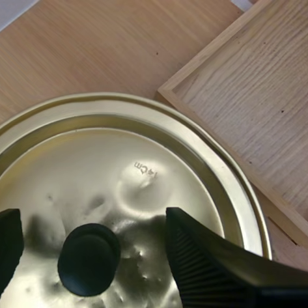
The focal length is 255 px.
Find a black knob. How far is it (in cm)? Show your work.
Pixel: (89, 258)
Edge pixels: (61, 250), (116, 269)
Size in pixels = sqrt((116 - 61)^2 + (269 - 250)^2) = 58 px
Actual size: about 2.3 cm
Distance = focal length * actual size / size in pixels = 255 * 2.3 / 58 = 10.1 cm
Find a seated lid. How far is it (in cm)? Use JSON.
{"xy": [103, 163], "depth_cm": 13.8}
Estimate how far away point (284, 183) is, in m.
0.19
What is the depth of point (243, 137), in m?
0.20
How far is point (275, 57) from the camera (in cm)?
21.4
